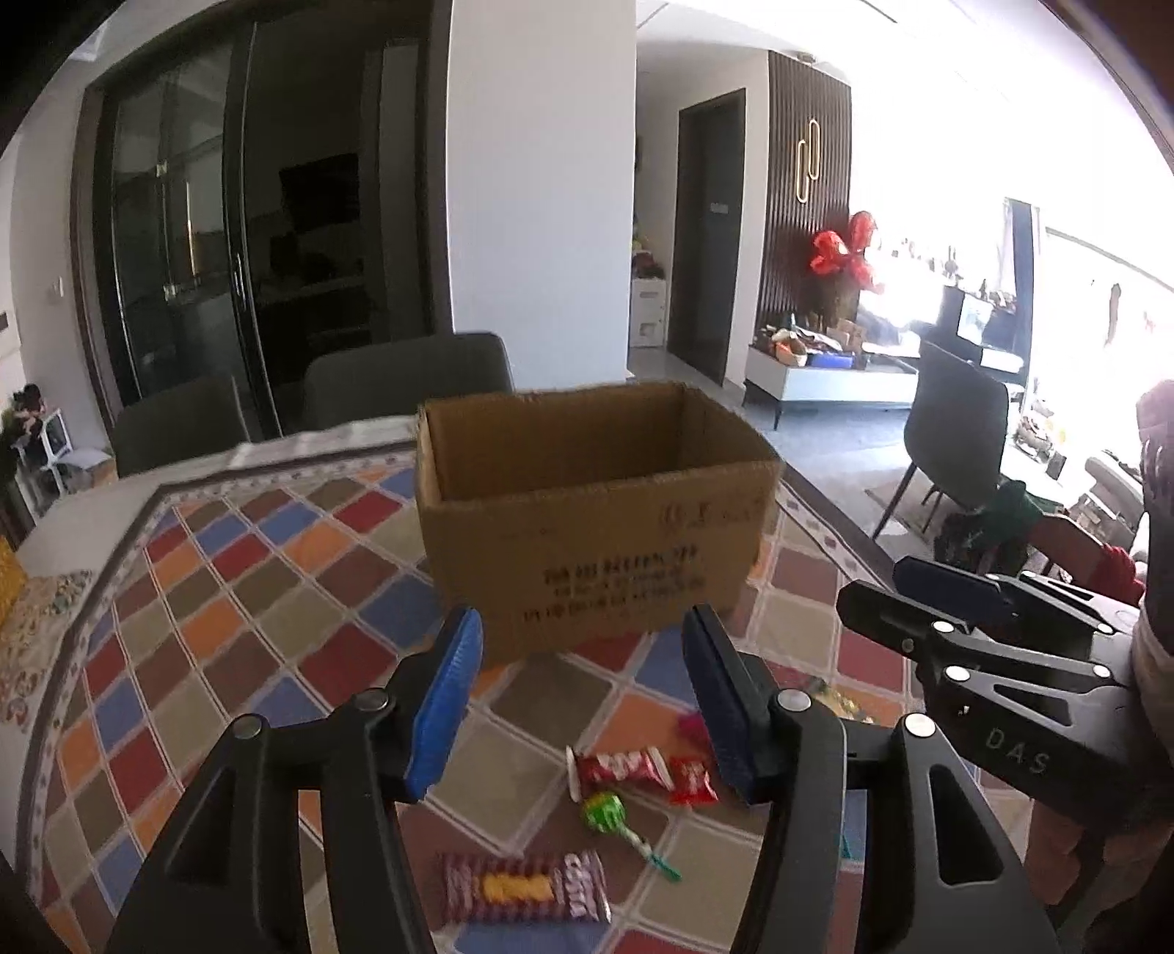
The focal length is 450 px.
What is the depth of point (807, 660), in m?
0.32
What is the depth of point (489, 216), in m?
1.16
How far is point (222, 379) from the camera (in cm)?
66.2
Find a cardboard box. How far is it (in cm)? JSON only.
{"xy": [596, 511], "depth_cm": 25.3}
